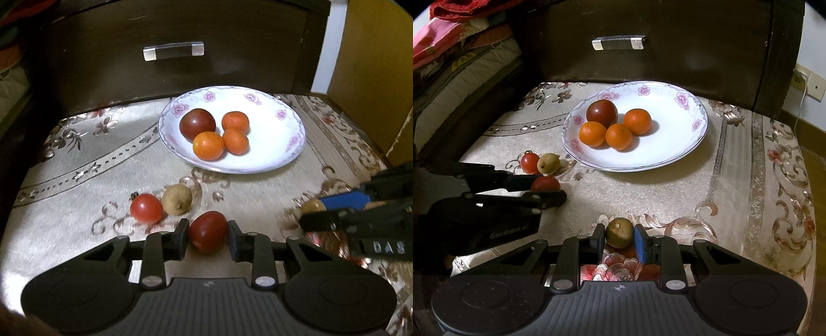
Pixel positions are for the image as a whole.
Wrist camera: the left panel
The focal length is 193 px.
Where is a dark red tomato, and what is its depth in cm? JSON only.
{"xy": [207, 230], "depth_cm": 13.4}
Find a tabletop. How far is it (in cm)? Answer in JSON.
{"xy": [77, 206], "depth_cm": 17.8}
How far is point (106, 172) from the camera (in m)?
0.21
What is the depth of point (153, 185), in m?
0.20
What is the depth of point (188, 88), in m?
0.31
